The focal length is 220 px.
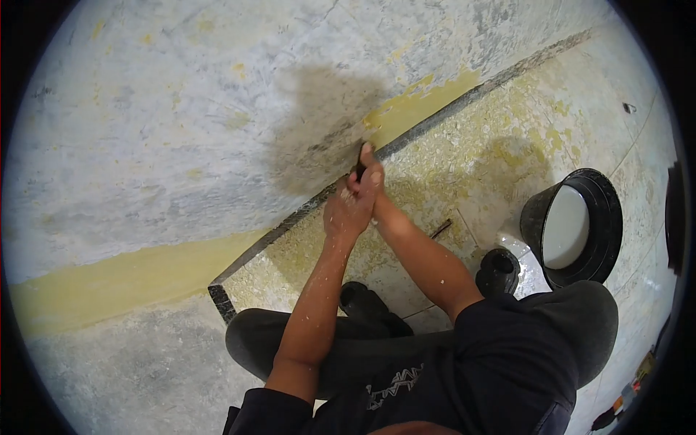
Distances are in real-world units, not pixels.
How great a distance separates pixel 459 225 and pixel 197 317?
1089mm

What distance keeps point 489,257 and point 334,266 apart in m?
0.412

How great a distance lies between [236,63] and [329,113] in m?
0.155

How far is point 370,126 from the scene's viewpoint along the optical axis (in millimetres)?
359

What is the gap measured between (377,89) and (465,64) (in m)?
0.186

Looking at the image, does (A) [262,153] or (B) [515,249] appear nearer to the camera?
(A) [262,153]

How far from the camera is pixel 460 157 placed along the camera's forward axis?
502 millimetres

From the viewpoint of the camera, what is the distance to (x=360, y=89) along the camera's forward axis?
0.251 metres

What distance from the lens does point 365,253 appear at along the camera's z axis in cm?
64.2

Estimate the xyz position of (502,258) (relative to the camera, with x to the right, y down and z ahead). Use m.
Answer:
(0.396, 0.101, 0.446)

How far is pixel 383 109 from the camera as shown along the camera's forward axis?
1.065 ft

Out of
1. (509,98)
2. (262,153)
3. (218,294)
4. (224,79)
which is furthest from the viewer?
(218,294)

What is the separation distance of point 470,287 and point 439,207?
0.274 metres

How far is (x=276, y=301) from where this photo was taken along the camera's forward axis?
2.731 feet

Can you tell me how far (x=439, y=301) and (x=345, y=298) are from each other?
0.354m

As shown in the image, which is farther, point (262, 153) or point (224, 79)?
point (262, 153)

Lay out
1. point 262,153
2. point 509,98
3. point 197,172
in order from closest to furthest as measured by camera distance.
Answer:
1. point 197,172
2. point 262,153
3. point 509,98

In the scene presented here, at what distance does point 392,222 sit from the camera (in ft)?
1.259

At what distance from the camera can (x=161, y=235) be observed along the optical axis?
11.69 inches

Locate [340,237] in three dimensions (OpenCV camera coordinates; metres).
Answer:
(-0.005, 0.032, 0.373)

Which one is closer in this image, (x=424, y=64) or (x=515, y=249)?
(x=424, y=64)

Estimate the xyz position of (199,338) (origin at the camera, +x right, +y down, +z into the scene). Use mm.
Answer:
(-646, 541, 737)

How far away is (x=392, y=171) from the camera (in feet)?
1.909
